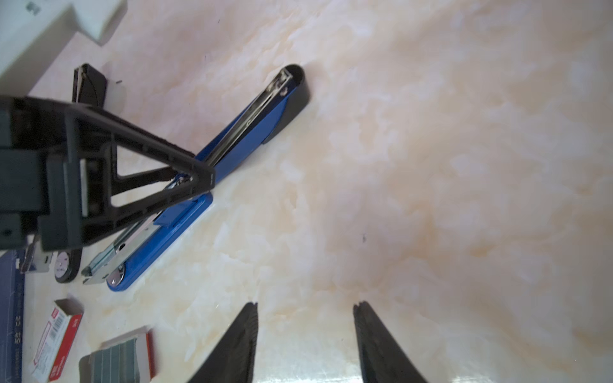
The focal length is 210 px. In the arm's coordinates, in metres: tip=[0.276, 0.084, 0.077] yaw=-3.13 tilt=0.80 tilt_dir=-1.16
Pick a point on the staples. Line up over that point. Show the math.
Staples: at (116, 361)
Going straight down, the gripper lands at: (337, 289)
Error right in the picture ≈ -0.222 m
Error up in the picture ≈ -0.071 m
Picture right, in the arm's axes = (cos(yaw), sin(yaw)) = (cos(-3.13), sin(-3.13)) = (-1.000, -0.012)
Picture up, in the arm's axes = (-sin(yaw), cos(yaw)) = (0.012, -1.000)
Move = error right × picture right + error up × picture up = -0.222 × (-1.000, -0.012) + (-0.071) × (0.012, -1.000) = (0.221, 0.074) m
Goal = tip + move = (0.276, 0.084) + (0.221, 0.074) = (0.497, 0.158) m
Length of the move = √(0.221² + 0.074²) = 0.233 m
Lined up already (within 0.02 m)? 0.233 ≥ 0.02, so no
